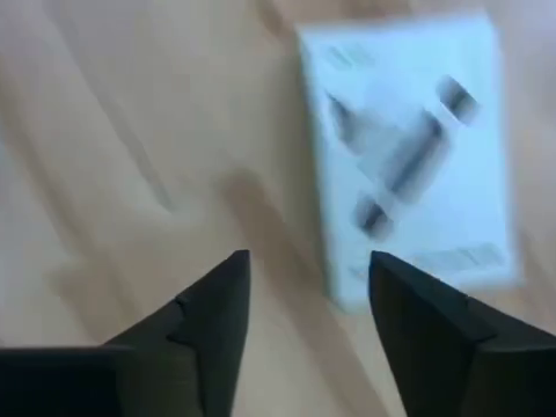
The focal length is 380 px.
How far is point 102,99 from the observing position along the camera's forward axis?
0.163m

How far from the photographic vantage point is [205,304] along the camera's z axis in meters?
0.073

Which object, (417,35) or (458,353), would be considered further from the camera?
(417,35)

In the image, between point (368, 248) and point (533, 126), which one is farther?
point (533, 126)

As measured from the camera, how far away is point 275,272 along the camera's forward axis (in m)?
0.172

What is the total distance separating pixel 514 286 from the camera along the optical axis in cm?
18.1

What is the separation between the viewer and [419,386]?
0.079 meters

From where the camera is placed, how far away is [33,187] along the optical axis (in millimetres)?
162

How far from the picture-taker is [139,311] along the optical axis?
0.550ft

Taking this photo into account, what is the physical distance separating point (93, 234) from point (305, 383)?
0.382 feet

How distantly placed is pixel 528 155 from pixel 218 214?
15.1cm

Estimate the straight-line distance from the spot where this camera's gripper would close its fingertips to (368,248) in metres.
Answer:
0.057

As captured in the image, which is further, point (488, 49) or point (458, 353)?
point (488, 49)

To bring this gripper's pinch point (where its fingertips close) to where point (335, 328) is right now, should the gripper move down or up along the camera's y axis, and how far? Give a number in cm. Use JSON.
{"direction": "down", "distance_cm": 3.7}

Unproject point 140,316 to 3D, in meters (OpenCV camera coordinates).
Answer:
(-0.061, 0.048, 0.168)

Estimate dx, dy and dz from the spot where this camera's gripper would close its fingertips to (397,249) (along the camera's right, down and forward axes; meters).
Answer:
(0.040, 0.000, 0.051)

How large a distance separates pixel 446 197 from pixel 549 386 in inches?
4.90

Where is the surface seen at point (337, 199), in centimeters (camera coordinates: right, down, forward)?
(2.5, -0.4, 15.8)

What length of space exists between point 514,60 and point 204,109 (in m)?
0.149

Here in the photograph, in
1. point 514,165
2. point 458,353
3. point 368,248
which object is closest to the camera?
point 458,353

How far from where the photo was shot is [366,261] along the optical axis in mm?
159

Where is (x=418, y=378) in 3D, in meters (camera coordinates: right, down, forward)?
(0.030, 0.036, 0.079)

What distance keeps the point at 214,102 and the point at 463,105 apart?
10.9cm

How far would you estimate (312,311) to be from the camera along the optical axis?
17.3cm

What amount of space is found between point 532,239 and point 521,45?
93 mm

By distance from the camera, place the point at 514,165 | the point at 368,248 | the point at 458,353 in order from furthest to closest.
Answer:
the point at 514,165
the point at 368,248
the point at 458,353

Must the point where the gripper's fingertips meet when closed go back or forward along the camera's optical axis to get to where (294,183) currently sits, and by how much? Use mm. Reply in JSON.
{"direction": "forward", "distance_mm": 62}
